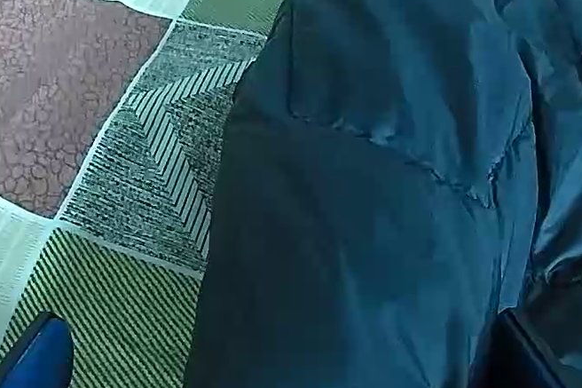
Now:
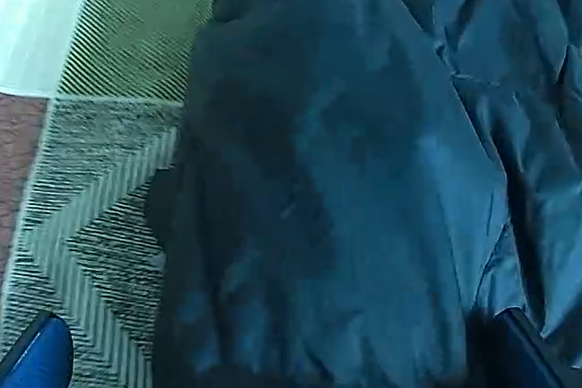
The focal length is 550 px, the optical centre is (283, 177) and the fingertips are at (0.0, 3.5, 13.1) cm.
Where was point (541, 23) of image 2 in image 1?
[578, 17]
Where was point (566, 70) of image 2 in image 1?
out of view
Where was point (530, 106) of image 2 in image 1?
[556, 62]
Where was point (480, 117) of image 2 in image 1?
[512, 39]
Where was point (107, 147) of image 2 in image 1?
[212, 56]
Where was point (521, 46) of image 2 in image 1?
[555, 27]
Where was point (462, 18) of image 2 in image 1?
out of view
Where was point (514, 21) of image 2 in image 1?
[553, 10]
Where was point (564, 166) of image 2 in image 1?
[575, 96]
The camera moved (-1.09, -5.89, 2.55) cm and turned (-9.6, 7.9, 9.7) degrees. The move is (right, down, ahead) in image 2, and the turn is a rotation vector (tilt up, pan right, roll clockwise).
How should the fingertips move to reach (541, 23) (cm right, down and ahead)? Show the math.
Match in image 1: (578, 17)
Lens distortion: too large to triangulate
Estimated depth ~ 16.8 cm
Right of the camera ~ 8.8 cm
Down from the camera ~ -5.3 cm
Offset = (right, down, depth) - fingertips = (8.8, -5.3, 16.8) - (0.0, 3.5, 13.1) = (8.8, -8.8, 3.7) cm
Is that point where the fingertips would close? no
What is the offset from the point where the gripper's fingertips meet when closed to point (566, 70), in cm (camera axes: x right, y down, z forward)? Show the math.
Match in image 1: out of view, so can't triangulate
Estimated depth ~ 16.1 cm
Right of the camera ~ 9.3 cm
Down from the camera ~ -3.5 cm
Offset = (right, down, depth) - fingertips = (9.3, -3.5, 16.1) - (0.0, 3.5, 13.1) = (9.3, -7.0, 3.0) cm
Is that point where the fingertips would close? no
